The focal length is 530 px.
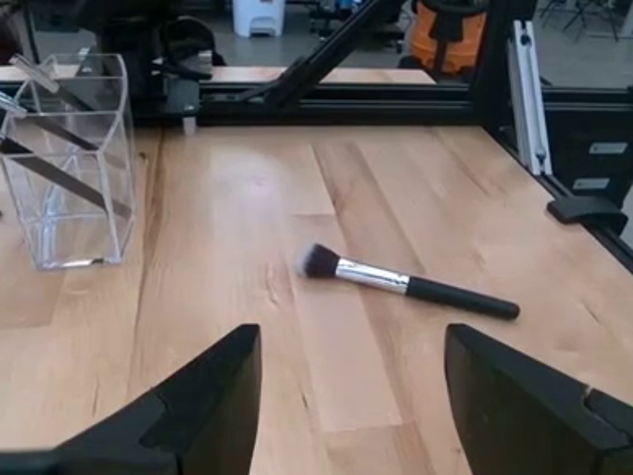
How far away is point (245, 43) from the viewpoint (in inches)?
132.56

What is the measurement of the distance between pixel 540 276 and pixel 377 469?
19.7 centimetres

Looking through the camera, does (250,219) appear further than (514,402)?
Yes

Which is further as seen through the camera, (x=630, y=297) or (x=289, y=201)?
(x=289, y=201)

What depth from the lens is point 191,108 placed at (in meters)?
0.499

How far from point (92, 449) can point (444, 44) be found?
11.239 feet

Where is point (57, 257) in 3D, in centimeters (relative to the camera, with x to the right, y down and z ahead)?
(-16.8, 1.3, 33.8)

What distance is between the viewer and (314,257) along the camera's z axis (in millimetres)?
341

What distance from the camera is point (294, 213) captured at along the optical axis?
40.5 centimetres

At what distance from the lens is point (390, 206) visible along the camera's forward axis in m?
0.424

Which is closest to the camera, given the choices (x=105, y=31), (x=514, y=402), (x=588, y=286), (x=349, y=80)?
(x=514, y=402)

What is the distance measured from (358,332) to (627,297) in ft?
0.625

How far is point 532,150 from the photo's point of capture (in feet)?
1.644

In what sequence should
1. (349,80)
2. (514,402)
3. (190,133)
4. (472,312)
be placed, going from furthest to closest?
(349,80) → (190,133) → (472,312) → (514,402)

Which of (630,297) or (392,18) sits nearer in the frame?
(630,297)

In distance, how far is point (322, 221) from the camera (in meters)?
0.397

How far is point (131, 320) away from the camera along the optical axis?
0.973ft

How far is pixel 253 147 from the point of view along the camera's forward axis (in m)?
0.491

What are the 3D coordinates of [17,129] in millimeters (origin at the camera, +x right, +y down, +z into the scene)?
(-181, -65, 316)

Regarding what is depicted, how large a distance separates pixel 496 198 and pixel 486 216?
0.117ft

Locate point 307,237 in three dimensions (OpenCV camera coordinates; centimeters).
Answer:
(-0.7, 0.0, 37.9)

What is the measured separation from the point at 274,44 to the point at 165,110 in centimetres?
308.9

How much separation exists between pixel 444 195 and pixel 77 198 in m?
0.283
